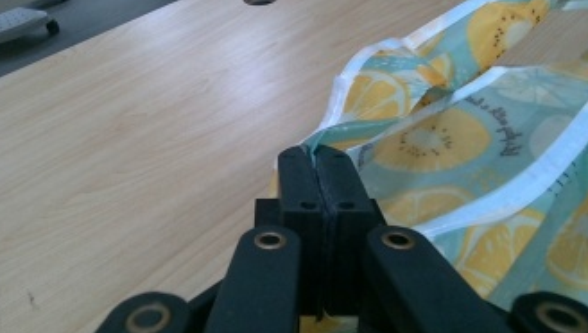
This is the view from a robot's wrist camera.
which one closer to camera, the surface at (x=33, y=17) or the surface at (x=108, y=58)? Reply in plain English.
The surface at (x=108, y=58), I think.
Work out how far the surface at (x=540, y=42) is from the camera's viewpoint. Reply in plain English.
Its depth is about 16.4 inches.
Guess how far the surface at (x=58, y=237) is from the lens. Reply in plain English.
11.0 inches or so.
